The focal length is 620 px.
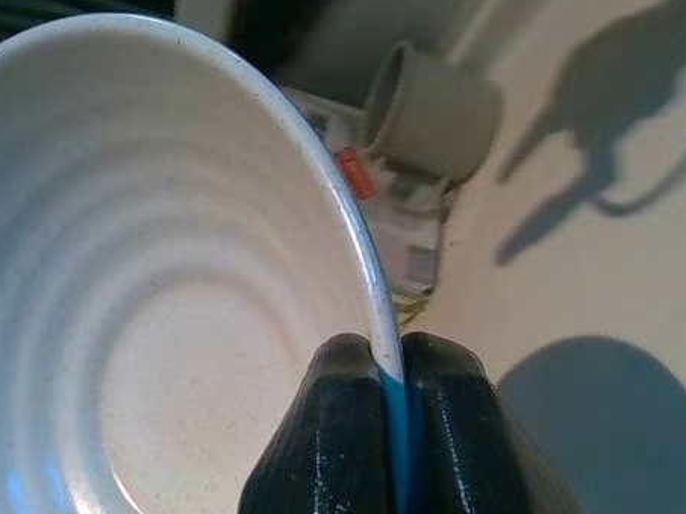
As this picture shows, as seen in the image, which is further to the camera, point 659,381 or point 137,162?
point 659,381

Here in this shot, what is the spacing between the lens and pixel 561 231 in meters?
0.33

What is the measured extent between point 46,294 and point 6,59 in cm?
6.3

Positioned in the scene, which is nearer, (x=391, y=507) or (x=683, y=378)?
(x=391, y=507)

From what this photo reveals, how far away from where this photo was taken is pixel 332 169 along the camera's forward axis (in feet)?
0.28

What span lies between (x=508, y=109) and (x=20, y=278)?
0.36m

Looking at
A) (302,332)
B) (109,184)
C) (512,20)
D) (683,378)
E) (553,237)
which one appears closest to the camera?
(302,332)

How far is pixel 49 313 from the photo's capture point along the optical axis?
16.6 cm

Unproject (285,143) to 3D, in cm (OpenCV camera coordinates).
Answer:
(-0.9, -1.8, 9.9)

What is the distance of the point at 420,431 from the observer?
0.07 metres

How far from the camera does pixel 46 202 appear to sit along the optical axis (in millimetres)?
158

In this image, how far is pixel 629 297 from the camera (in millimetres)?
258

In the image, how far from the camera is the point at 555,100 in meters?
0.37

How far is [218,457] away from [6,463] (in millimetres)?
66

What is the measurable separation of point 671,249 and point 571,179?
9.5cm

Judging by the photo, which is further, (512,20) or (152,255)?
(512,20)

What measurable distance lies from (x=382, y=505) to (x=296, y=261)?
0.07 metres

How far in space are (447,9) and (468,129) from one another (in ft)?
0.29

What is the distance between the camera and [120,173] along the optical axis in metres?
0.15

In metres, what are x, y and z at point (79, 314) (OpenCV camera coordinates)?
(-0.072, 0.016, 0.165)

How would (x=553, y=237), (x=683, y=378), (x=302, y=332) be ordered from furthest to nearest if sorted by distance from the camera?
(x=553, y=237)
(x=683, y=378)
(x=302, y=332)

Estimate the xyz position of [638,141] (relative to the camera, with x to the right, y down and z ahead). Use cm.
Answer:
(13.3, -5.2, 28.2)

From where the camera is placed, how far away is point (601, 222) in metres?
0.29
